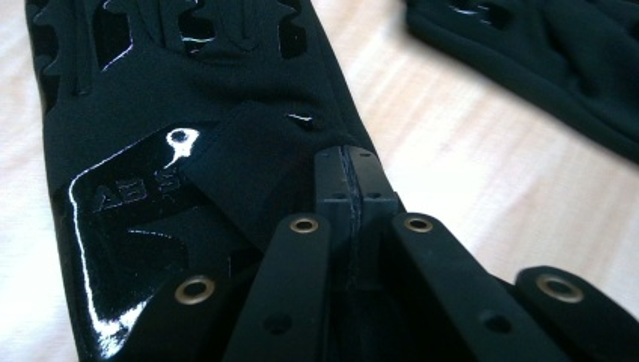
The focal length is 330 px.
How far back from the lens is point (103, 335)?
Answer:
From the lens, point (103, 335) is about 77 millimetres away.
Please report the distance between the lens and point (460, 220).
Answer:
The distance between the lens and point (460, 220) is 119 millimetres.
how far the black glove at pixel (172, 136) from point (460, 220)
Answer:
The distance separating the black glove at pixel (172, 136) and point (460, 220) is roughly 101 millimetres.
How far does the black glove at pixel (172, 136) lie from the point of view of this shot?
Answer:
In this image, the depth of the black glove at pixel (172, 136) is roughly 95 millimetres.
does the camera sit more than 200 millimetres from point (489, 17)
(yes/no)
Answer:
No.
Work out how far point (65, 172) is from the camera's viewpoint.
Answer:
Point (65, 172) lies at roughly 87 millimetres from the camera.
